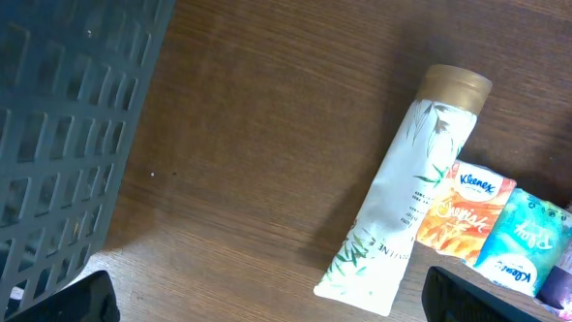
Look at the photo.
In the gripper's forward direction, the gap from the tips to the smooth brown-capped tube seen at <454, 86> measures 16.5 cm.
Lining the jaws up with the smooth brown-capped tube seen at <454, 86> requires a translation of 13.6 cm right and 2.9 cm up.
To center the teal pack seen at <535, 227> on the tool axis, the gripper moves 20.8 cm right and 7.2 cm down.
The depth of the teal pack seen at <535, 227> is 24.4 cm.
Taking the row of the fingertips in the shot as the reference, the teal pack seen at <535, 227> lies above it.
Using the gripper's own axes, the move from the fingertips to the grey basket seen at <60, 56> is 11.0 cm left, 5.6 cm up and 10.3 cm forward.
